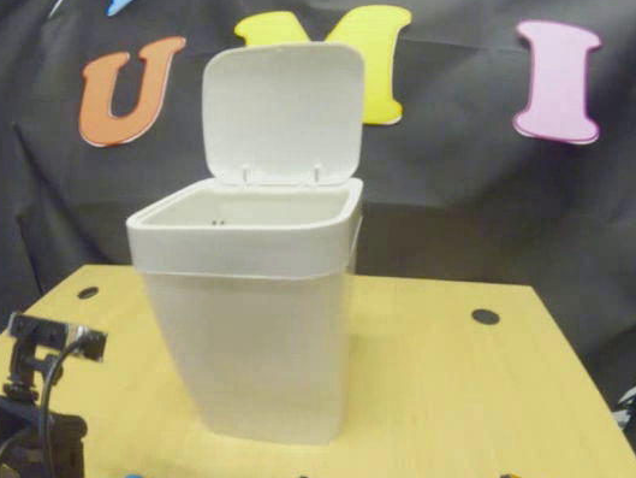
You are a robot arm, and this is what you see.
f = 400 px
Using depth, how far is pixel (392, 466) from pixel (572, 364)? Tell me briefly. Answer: I'd say 36.5 centimetres.
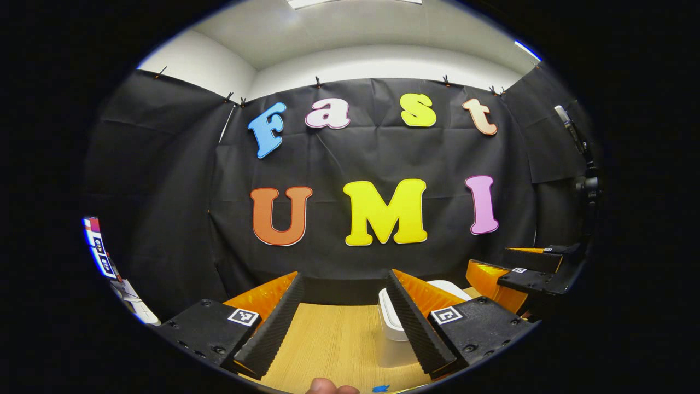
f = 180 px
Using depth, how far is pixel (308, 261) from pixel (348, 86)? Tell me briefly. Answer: I'd say 112.9 centimetres.
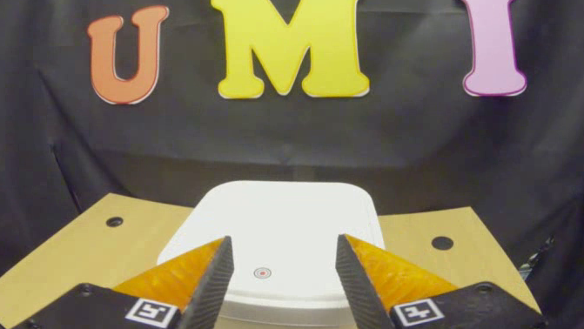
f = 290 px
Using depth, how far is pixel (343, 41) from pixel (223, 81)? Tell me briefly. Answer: I'd say 29.1 centimetres.
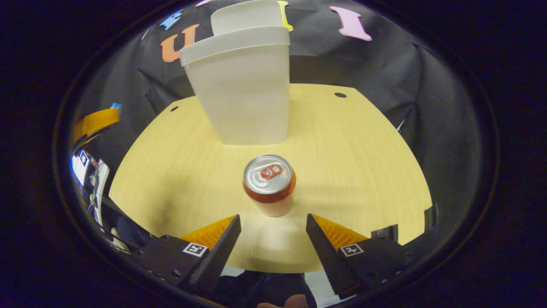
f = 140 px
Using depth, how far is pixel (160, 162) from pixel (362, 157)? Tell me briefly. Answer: I'd say 56.8 centimetres.
